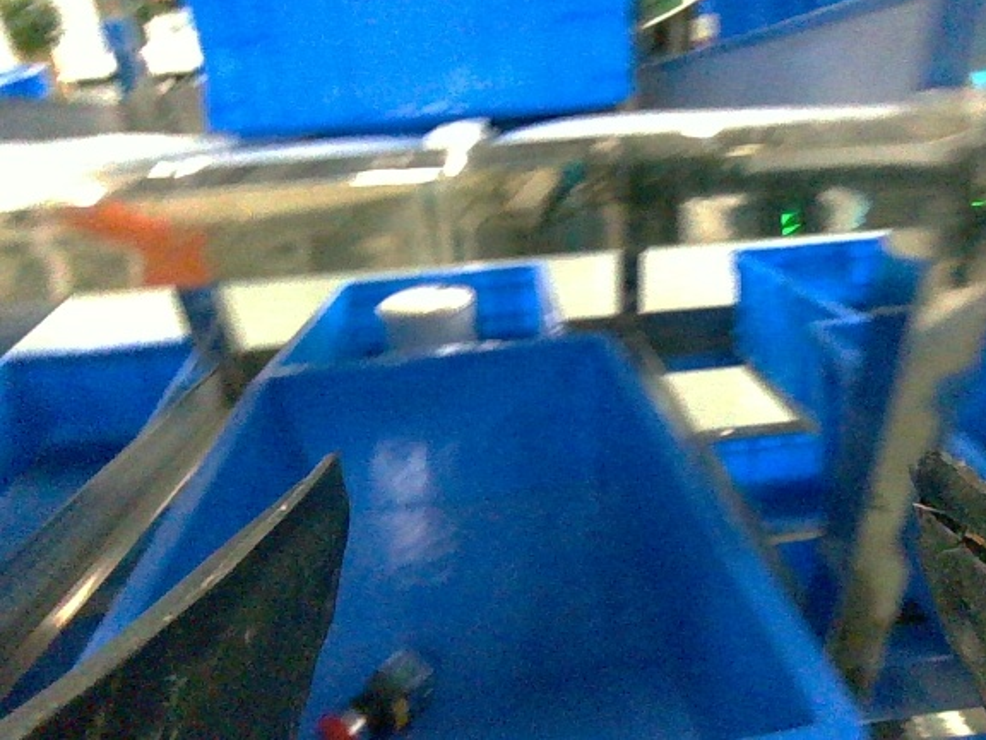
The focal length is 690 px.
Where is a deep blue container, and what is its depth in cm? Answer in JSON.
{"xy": [416, 29], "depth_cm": 58.4}
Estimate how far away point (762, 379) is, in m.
1.073
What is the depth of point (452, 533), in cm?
68.6
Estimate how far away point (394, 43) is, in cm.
59.1
